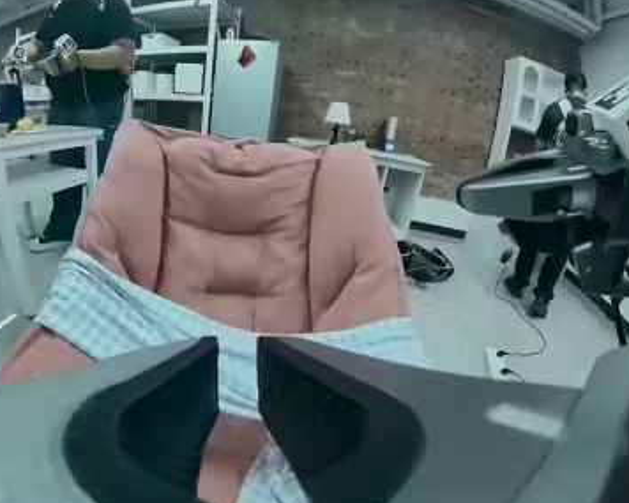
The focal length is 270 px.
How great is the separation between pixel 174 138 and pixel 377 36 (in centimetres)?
255.8

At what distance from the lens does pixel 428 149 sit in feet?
8.590

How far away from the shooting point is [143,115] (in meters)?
2.244

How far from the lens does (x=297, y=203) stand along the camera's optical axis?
0.645 m

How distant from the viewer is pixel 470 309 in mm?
1729

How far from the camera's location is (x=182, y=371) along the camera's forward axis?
74mm

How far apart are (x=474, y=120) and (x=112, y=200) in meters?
3.132

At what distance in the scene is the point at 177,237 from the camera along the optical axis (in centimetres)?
54.6

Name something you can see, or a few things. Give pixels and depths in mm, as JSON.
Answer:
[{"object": "garment", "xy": [122, 313], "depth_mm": 346}]

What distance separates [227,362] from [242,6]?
308.9 centimetres

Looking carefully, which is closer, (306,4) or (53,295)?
(53,295)

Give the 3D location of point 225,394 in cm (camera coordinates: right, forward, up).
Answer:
(-11.5, 35.1, -20.8)

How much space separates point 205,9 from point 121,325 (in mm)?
2546

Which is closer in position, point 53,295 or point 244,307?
point 53,295

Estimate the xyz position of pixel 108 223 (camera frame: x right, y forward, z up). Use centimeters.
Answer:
(-37.8, 39.6, 4.2)

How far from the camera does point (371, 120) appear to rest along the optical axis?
250.7 cm

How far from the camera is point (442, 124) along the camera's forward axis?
249.9 centimetres

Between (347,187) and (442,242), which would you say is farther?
(442,242)
